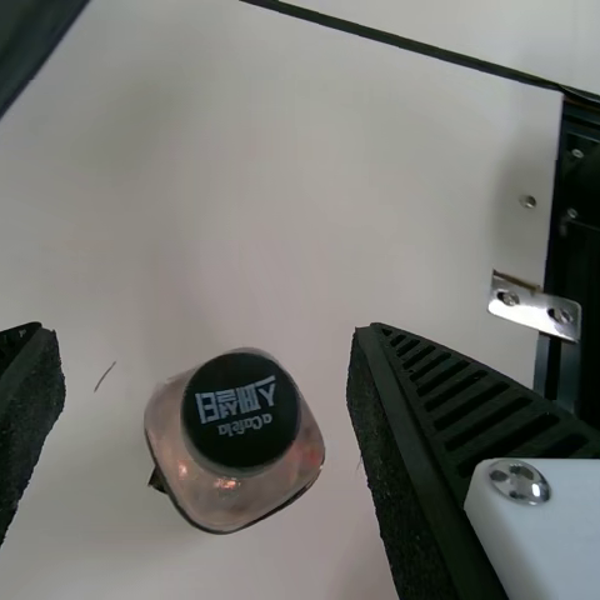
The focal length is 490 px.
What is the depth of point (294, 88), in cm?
44.3
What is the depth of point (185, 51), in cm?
45.3
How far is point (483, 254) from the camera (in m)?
0.384
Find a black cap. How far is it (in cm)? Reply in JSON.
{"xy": [240, 411], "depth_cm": 15.6}
